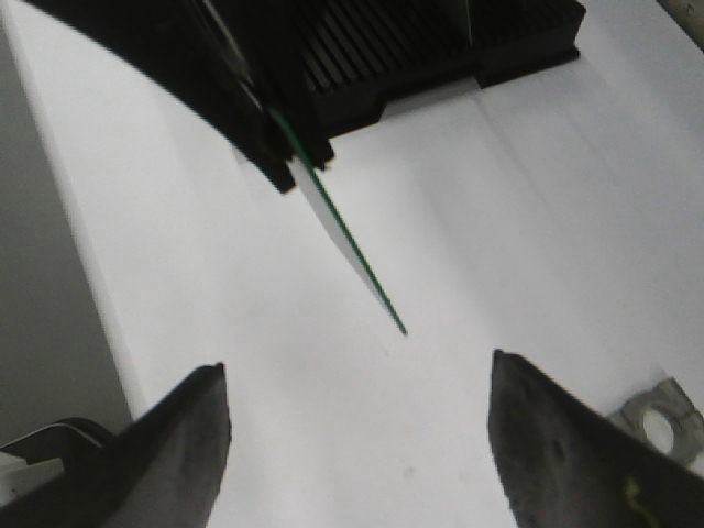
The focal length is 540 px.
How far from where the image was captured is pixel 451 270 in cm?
32.3

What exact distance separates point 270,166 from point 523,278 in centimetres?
23.8

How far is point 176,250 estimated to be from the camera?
302 millimetres

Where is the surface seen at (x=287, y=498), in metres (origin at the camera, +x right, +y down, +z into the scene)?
(-0.032, 0.116, 0.256)

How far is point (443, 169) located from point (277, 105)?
0.249 m

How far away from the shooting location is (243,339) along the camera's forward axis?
11.27 inches

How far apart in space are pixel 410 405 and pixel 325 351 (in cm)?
5.3

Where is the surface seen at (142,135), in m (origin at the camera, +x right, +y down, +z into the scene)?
(-0.131, -0.071, 0.332)

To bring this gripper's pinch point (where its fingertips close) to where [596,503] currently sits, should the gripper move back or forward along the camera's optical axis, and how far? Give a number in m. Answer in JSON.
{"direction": "back", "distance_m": 0.046}

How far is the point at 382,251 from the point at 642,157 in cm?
20.7

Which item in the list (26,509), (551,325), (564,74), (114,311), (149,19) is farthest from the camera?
(564,74)

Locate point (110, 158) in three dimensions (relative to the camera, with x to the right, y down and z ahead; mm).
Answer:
(-146, -56, 322)

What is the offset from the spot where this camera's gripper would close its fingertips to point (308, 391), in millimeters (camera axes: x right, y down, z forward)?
(-25, 40, 162)

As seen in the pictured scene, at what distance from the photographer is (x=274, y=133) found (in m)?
0.122

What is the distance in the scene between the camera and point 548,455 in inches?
3.47

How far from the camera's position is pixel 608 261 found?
34.2 centimetres

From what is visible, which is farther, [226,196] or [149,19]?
[226,196]

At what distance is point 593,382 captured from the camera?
0.998 feet

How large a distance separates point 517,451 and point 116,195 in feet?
0.915

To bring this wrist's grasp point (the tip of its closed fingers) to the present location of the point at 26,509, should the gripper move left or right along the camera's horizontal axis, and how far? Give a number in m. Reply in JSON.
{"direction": "left", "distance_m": 0.041}

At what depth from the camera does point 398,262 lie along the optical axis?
0.320 metres

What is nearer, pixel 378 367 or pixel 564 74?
pixel 378 367

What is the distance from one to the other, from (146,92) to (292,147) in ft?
0.864

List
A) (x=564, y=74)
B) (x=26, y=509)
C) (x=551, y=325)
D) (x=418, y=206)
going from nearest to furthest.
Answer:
1. (x=26, y=509)
2. (x=551, y=325)
3. (x=418, y=206)
4. (x=564, y=74)

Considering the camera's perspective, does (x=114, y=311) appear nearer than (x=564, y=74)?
Yes

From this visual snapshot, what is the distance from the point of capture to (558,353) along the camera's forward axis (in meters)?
0.309

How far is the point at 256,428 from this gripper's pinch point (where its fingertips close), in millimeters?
168
